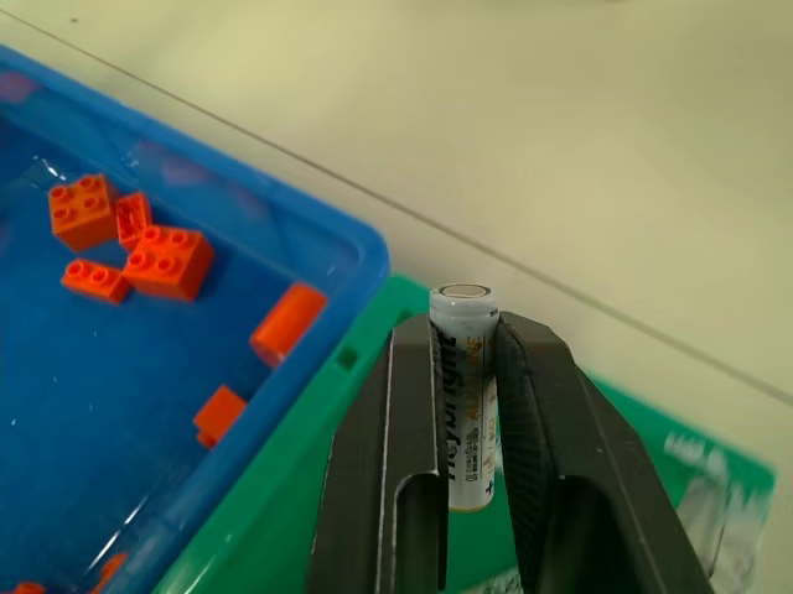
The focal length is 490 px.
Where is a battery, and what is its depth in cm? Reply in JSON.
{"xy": [464, 309], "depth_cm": 8.9}
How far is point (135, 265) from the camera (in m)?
0.23
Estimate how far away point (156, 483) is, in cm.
20.1
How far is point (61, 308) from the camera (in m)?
0.25
